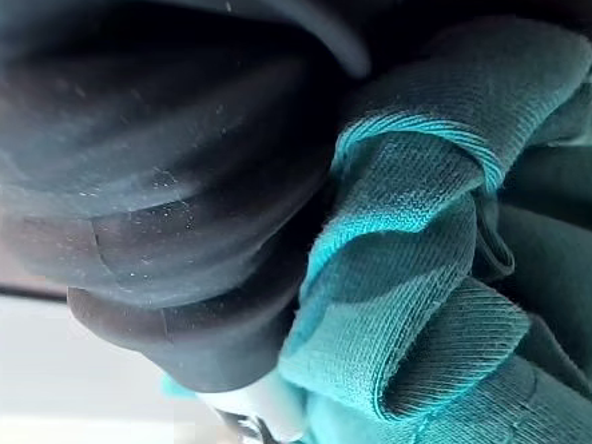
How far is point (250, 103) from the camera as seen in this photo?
0.07m

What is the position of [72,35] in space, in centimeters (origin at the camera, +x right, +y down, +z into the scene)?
(-2.8, -2.3, 5.7)

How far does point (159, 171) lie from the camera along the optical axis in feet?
0.21

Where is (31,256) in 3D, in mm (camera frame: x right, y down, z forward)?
(-43, 6, 72)

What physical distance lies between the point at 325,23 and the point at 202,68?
0.070 ft

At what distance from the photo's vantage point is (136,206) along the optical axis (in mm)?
68

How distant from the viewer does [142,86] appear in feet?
0.19

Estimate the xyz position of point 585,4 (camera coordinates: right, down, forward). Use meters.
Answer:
(0.051, -0.038, 0.072)

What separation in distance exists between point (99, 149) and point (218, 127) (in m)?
0.02

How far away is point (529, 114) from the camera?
2.49 inches

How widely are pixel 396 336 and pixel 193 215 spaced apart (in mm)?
37

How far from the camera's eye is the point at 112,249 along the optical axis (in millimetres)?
70

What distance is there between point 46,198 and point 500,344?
0.227 ft

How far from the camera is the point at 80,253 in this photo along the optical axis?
0.07m

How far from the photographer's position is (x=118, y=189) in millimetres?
65

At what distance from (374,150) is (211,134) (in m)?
0.03

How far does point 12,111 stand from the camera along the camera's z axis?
55 millimetres
